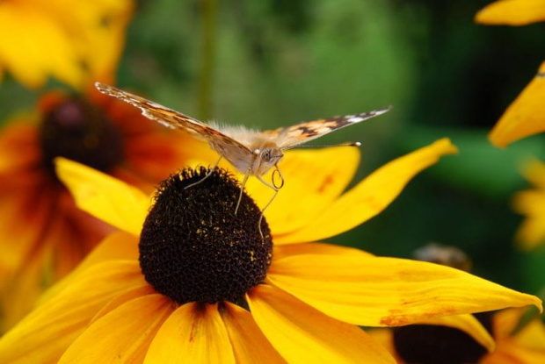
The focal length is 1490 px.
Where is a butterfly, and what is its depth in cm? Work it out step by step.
Location: (243, 138)
Edge pixels: (95, 85), (356, 143)
Apparent span = sqrt((356 - 95)^2 + (143 - 85)^2) = 267 px
Physical span: about 4.0 cm
Distance = focal length * physical span / apparent span = 1490 * 4.0 / 267 = 22.3 cm
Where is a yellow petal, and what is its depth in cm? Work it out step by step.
Location: (388, 289)
Edge pixels: (267, 275), (539, 302)
Apparent span = sqrt((539 - 267)^2 + (302 - 275)^2) = 273 px
Physical span: about 4.1 cm
Distance = focal length * physical span / apparent span = 1490 * 4.1 / 273 = 22.4 cm
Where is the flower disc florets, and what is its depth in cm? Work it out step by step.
Location: (203, 239)
Edge pixels: (182, 171), (222, 299)
Apparent span = sqrt((222 - 182)^2 + (299 - 171)^2) = 134 px
Physical span: about 2.1 cm
Distance = focal length * physical span / apparent span = 1490 * 2.1 / 134 = 23.4 cm
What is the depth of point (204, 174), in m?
0.23
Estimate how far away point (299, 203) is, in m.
0.25
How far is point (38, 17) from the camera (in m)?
0.32
